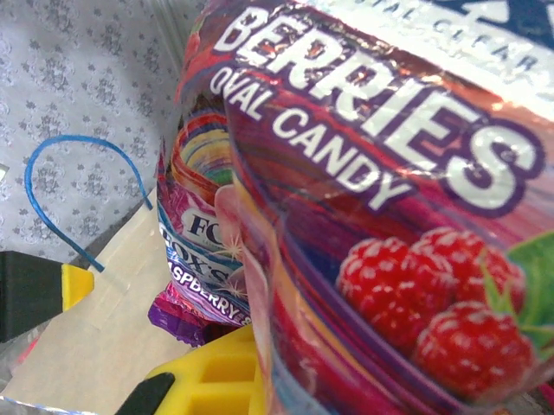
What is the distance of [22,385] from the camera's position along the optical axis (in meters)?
0.230

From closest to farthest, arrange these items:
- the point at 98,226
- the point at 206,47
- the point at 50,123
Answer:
the point at 206,47 → the point at 50,123 → the point at 98,226

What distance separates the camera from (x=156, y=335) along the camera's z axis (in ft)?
1.235

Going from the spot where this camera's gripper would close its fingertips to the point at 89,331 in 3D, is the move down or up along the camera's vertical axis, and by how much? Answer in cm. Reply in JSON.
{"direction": "down", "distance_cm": 7.2}

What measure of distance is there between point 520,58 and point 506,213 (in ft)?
0.084

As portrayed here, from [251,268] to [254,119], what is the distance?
27mm

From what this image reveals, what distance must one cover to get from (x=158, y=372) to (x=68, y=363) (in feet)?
0.852

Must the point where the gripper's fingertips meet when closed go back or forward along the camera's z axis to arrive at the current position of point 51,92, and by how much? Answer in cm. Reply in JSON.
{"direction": "forward", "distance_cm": 43.5}

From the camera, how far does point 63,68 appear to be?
53.1 cm

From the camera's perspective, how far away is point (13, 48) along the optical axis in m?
0.471

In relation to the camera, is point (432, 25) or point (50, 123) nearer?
point (432, 25)

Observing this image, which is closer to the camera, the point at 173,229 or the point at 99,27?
the point at 173,229

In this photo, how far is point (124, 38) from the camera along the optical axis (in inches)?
23.50

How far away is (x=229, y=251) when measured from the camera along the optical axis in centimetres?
8.3

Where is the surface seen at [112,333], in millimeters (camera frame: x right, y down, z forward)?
(-156, 118, 316)

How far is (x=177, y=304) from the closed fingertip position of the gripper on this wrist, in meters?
0.039

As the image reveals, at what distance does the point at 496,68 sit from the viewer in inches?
2.06

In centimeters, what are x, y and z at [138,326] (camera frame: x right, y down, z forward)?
(-14.5, 12.3, 34.7)

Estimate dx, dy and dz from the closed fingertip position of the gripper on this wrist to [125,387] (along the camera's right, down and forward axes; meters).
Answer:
(-0.154, 0.145, 0.242)

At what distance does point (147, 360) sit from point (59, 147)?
0.404 meters

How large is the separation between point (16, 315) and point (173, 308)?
0.181 m

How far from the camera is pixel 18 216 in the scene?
54.9 cm

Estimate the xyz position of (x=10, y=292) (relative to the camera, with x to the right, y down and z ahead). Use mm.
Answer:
(-177, 56, 221)

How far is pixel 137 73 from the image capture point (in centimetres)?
64.0

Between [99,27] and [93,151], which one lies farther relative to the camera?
[93,151]

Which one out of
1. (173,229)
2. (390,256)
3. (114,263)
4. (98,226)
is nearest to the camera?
(390,256)

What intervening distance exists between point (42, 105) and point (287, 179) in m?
0.619
